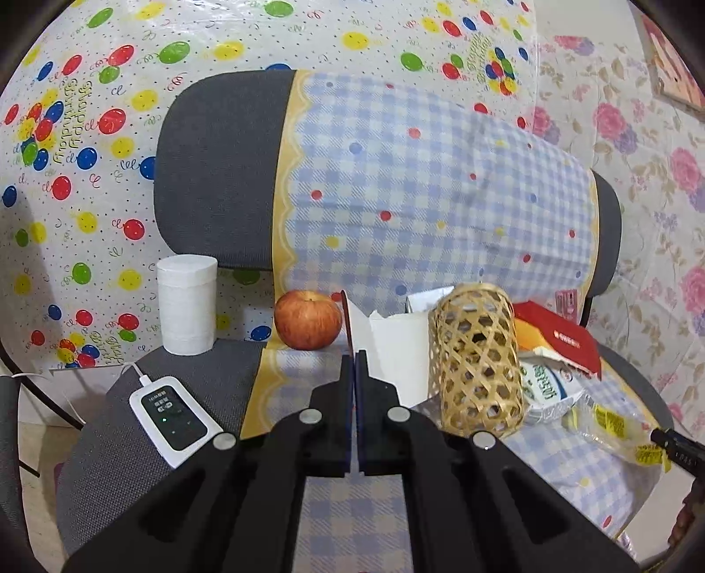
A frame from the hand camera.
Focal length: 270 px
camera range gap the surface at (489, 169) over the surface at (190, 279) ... 2.8 in.
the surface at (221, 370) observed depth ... 10.4 in.
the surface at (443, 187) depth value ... 11.9 in.
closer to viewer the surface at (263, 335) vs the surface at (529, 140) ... The surface at (529, 140).
